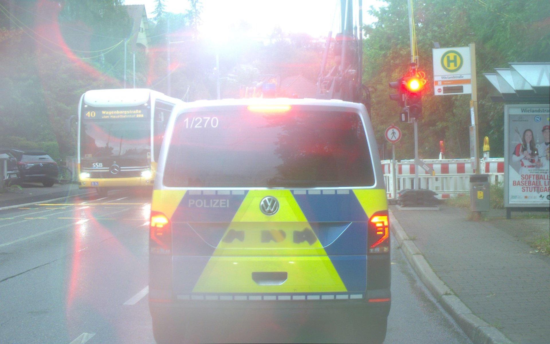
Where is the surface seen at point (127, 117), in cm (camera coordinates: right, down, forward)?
(-462, -161, 3110)

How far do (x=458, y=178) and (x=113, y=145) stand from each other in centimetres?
1395

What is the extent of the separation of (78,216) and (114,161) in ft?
30.4

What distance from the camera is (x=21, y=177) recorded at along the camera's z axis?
34547 millimetres

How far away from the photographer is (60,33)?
1897 inches

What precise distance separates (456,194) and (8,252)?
12542mm

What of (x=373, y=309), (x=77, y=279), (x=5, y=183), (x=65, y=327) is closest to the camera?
(x=373, y=309)

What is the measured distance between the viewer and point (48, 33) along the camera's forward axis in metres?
50.3

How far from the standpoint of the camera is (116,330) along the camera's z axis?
852 cm

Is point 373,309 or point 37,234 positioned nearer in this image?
point 373,309

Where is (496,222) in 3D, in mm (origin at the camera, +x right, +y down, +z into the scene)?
(4181, 1008, 18425)

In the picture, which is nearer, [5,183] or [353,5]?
[5,183]

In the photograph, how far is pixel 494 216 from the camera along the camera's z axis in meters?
18.9

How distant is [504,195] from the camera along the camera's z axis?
73.7ft

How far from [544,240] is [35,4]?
41852mm

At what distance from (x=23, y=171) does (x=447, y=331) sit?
28320 mm

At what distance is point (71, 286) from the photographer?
36.9 ft

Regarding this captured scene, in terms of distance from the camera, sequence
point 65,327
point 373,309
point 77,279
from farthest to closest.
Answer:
point 77,279, point 65,327, point 373,309

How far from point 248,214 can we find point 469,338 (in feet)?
8.24

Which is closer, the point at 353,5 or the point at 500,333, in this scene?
the point at 500,333

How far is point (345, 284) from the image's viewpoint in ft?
23.0

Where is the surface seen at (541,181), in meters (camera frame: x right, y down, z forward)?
(5.20, 0.24, 18.99)

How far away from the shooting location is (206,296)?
7.01 metres
